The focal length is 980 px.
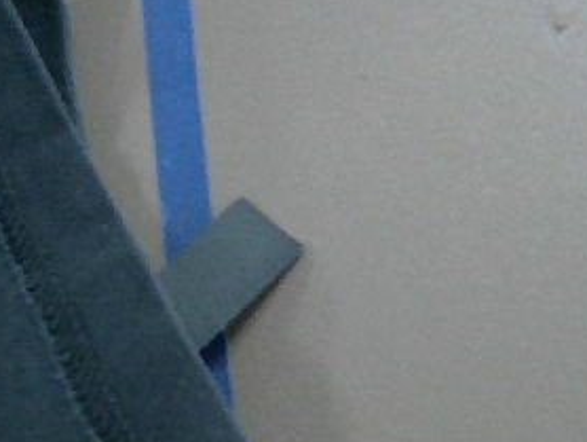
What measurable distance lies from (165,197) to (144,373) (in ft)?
0.13

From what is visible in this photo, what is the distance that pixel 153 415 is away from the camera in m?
0.16

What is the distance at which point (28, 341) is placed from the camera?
0.546 feet

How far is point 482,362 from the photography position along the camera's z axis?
0.561 ft

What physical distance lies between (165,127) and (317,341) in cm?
5.2

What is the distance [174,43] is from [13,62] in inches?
1.31

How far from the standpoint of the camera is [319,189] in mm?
184

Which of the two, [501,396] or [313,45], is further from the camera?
[313,45]

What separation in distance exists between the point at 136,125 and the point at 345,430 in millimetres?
72

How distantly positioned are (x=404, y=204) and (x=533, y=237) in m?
0.02

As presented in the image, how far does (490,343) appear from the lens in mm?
171

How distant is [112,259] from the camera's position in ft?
0.56

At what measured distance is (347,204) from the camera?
18.2cm

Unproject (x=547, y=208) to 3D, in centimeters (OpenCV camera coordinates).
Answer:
(4.6, -0.2, 17.5)

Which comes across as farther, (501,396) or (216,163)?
(216,163)

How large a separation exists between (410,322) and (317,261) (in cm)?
2.1

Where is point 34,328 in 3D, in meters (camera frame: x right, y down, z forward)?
(-0.044, 0.018, 0.167)

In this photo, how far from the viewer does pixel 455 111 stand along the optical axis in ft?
0.60

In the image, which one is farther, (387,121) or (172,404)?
(387,121)

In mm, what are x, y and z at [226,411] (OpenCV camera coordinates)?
(-11, 32, 163)

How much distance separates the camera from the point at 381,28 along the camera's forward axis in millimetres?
189
